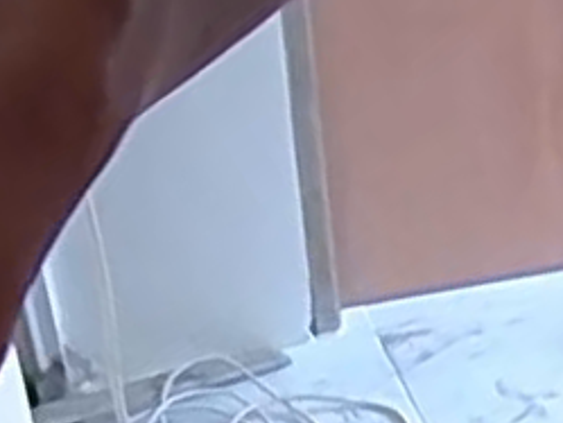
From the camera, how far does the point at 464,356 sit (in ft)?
7.988

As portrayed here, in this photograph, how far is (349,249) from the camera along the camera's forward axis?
2.544 metres

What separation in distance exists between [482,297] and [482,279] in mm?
60

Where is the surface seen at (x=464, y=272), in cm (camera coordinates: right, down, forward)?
(36.6, 12.1, 266.7)

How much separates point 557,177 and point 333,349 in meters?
0.583

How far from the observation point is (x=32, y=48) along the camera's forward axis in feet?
1.032

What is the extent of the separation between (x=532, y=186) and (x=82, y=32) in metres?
2.394

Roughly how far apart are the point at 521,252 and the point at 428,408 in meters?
0.540

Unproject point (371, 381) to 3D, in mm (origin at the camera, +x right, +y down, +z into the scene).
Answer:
(160, 300, 2364)

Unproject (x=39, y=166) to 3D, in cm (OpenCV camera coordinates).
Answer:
(-5.5, -1.0, 31.0)

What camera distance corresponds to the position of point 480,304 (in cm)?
262.1

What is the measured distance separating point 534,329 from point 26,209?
2242mm

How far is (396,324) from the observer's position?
256.7 cm

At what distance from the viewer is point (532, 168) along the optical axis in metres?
2.637

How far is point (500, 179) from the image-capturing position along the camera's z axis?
2.624 metres

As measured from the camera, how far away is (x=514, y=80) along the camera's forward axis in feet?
8.364

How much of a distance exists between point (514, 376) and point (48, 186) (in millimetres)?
2119

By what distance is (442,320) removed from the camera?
2.577 meters
